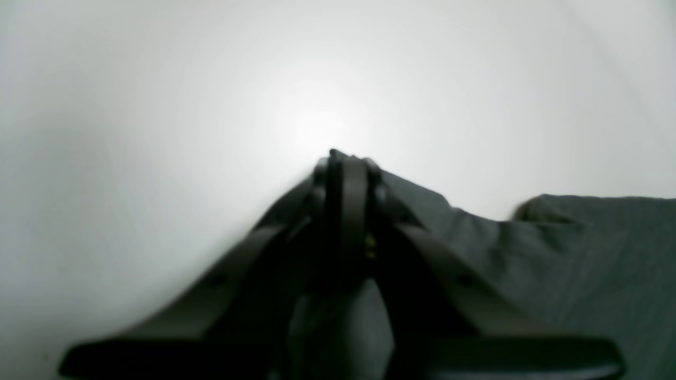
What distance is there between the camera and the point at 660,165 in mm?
193

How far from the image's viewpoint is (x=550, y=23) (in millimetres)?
171

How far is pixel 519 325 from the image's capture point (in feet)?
0.173

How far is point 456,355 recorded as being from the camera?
0.039m

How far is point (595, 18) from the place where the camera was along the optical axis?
0.180 metres

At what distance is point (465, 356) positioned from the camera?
39mm

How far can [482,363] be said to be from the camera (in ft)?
0.128

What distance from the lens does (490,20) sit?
0.161 metres

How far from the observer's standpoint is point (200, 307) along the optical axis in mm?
54
